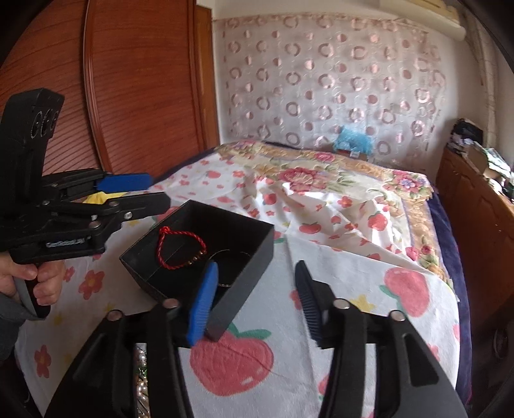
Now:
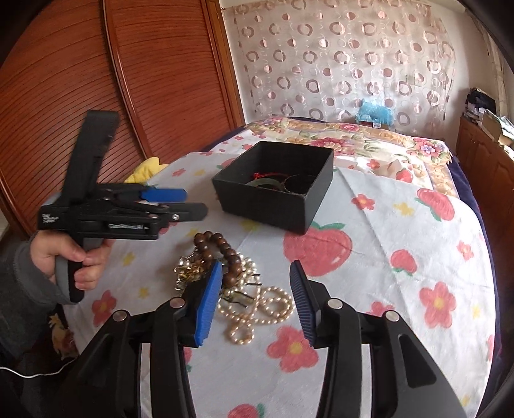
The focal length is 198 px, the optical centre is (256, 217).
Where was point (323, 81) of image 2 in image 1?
[304, 104]
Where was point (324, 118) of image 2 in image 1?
[300, 143]
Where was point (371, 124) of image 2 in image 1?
[349, 153]
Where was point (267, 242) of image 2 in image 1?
hidden
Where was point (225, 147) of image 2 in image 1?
[189, 172]
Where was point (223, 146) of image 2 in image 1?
[187, 171]
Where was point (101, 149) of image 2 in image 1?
moved
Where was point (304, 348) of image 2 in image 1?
out of view
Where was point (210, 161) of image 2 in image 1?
hidden
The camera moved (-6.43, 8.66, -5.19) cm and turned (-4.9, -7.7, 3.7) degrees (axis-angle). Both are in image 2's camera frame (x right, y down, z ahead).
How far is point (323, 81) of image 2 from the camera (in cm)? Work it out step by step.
In image 1: (304, 104)
Lens distortion: too large to triangulate
Depth ~ 152.7 cm
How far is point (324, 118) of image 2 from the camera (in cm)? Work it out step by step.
In image 1: (300, 143)
Lens distortion: too large to triangulate
Depth ~ 180.7 cm
